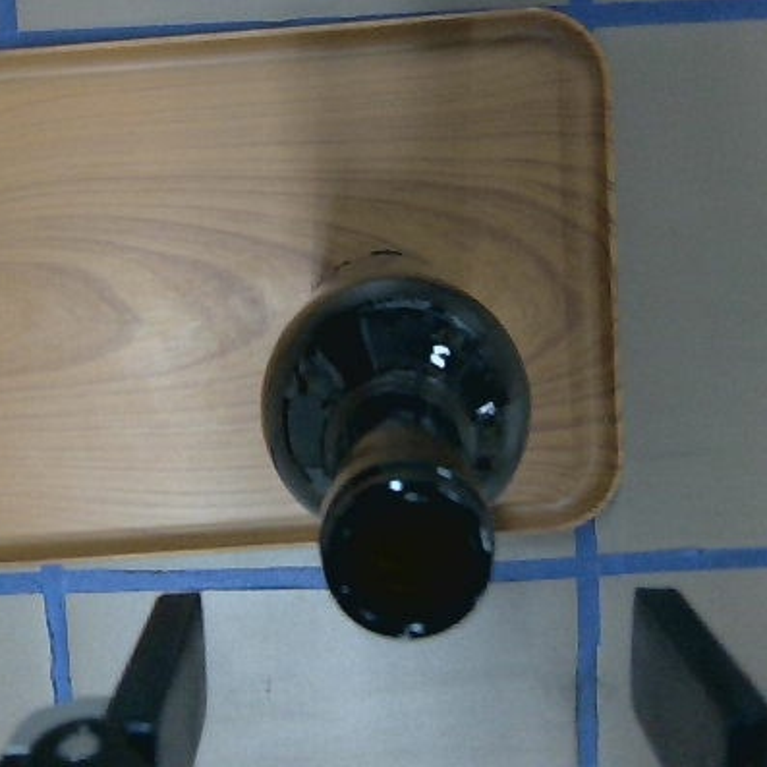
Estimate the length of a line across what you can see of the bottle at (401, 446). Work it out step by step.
True span ≈ 6.7 cm
Edge pixels: (264, 410), (511, 475)
Span in pixels = √((511 - 264)² + (475 - 410)²) = 255 px
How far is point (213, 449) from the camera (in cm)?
39.9
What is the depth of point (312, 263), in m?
0.387
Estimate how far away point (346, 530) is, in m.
0.140
